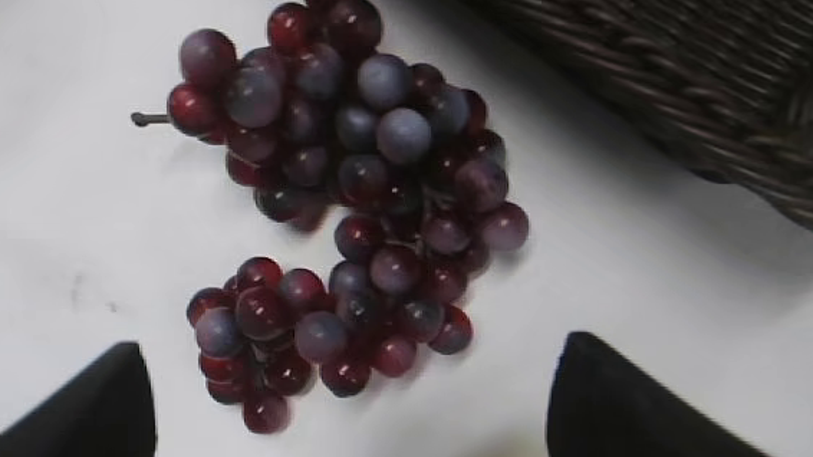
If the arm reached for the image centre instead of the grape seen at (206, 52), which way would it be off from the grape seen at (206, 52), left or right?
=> right
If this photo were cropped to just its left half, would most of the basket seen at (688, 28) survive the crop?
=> no
